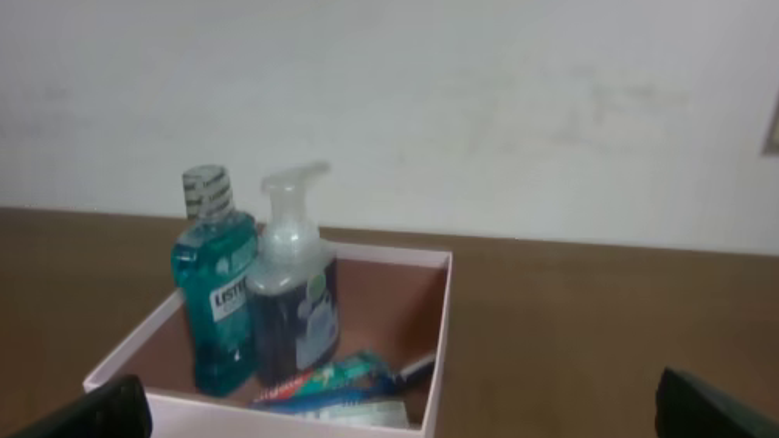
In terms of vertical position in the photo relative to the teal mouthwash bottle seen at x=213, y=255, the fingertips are further down.
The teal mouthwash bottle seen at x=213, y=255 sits 283 millimeters from the gripper's fingertips.
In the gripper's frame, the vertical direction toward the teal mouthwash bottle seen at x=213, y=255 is down.
